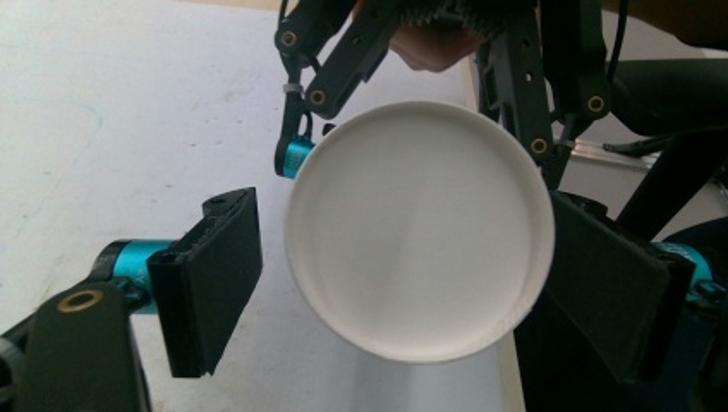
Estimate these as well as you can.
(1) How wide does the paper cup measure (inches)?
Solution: 2.3 inches
